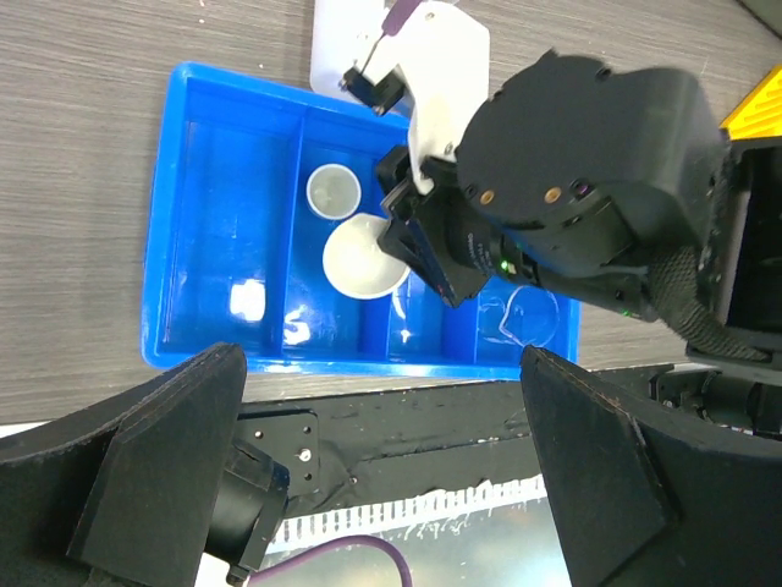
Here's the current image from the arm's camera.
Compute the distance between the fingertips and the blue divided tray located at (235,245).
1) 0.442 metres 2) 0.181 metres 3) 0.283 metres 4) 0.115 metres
3
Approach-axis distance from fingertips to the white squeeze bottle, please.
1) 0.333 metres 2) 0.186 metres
1
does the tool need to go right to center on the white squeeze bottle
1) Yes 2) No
2
